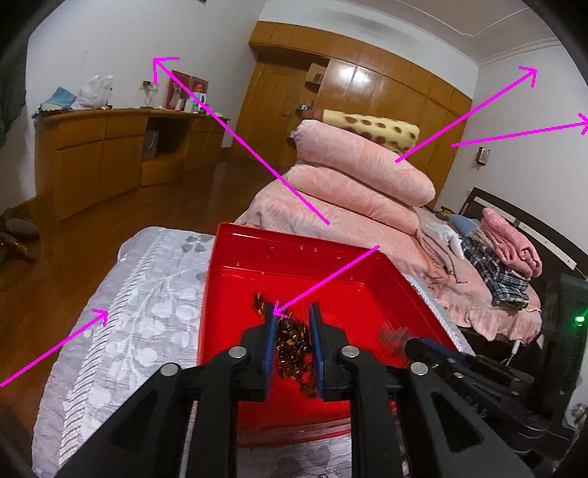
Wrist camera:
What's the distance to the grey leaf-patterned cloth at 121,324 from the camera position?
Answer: ~16.4 centimeters
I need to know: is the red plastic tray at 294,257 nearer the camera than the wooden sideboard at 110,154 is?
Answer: Yes
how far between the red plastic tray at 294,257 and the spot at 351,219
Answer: ~60.2 centimeters
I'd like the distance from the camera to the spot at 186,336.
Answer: ~18.8 centimeters
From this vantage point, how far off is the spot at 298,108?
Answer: ~299.9 centimeters
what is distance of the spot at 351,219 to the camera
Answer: ~85.5 centimeters
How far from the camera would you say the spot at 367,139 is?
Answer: ~83.5 centimeters
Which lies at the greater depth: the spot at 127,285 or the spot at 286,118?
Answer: The spot at 286,118
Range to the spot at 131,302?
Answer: ~19.1 centimeters
